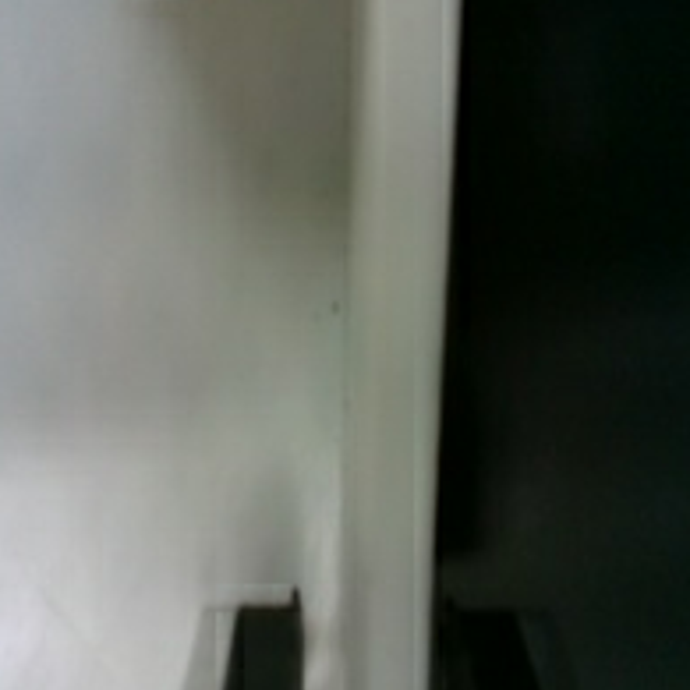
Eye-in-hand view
The estimated depth of the point at (23, 192) from the camera is 7.8 cm.
distance from the point at (1, 659) to the point at (23, 192) is roughly 4.6 cm
The difference in camera distance, the point at (649, 635) minus the point at (129, 47), is 2.8 cm.
From where the picture was taken, the point at (79, 628) is about 9.2 cm away.
A straight line from the point at (15, 663) to the point at (674, 157) would be 11.4 cm long.
The distance between the lens and the point at (15, 663) is 9.3 cm.
The point at (1, 659) sits 9.3 cm from the camera.
